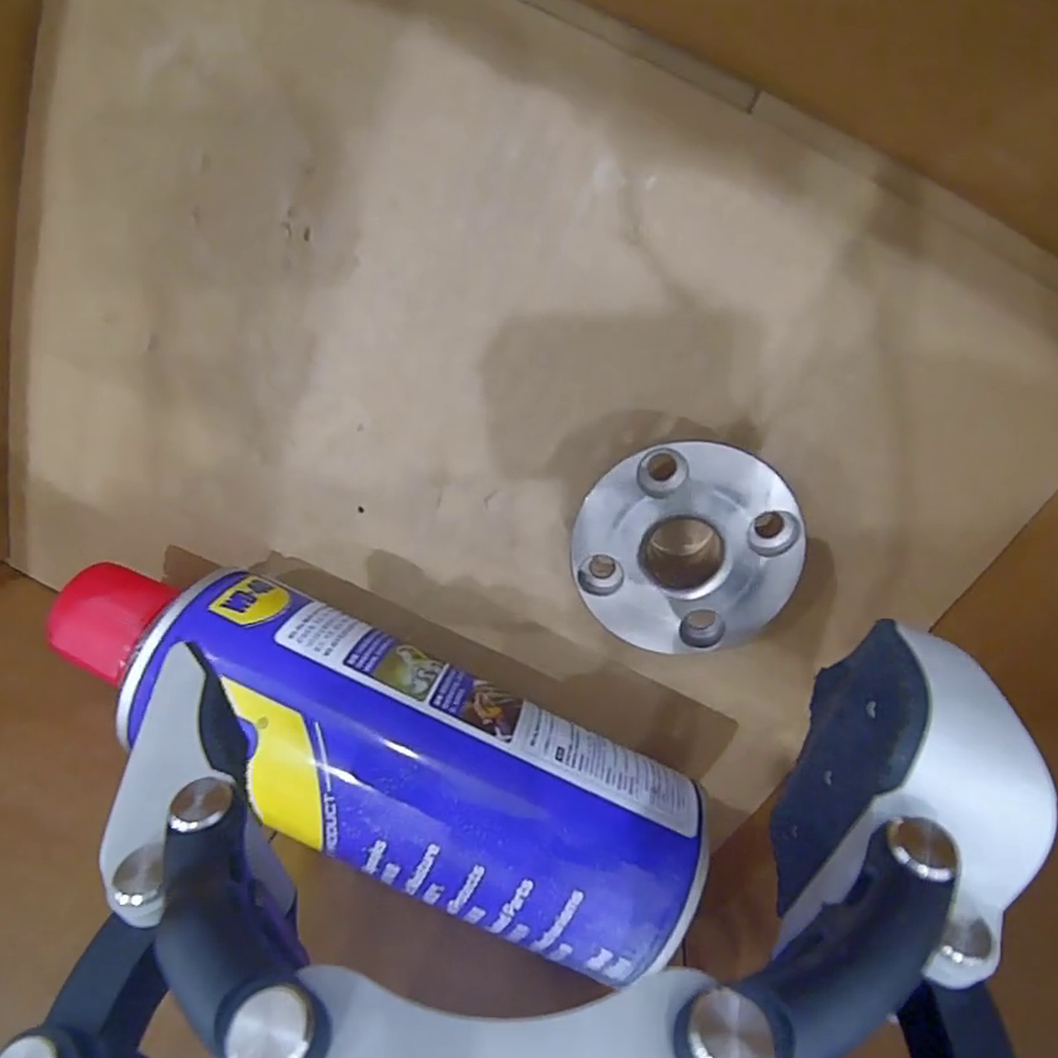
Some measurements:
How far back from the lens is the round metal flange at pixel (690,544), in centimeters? Around 15.1 centimeters
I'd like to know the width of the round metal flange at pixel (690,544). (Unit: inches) Around 2.2 inches
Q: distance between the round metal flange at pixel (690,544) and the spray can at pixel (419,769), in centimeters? Around 8.8 centimeters
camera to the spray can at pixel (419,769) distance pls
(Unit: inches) Around 6.0 inches
